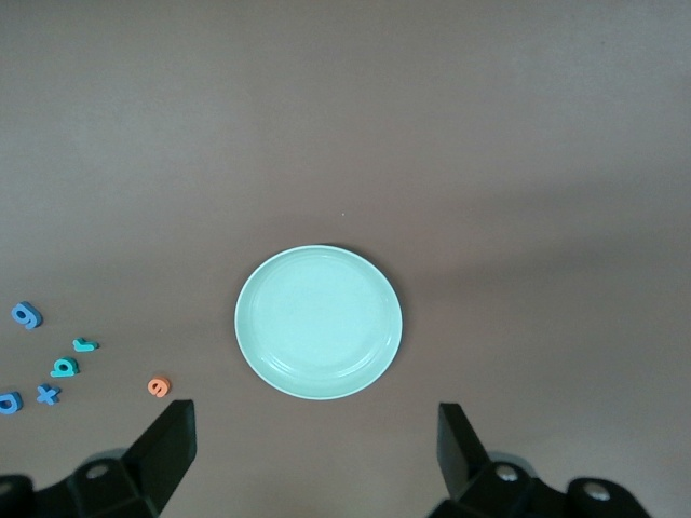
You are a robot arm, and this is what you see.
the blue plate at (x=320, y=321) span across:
196 mm
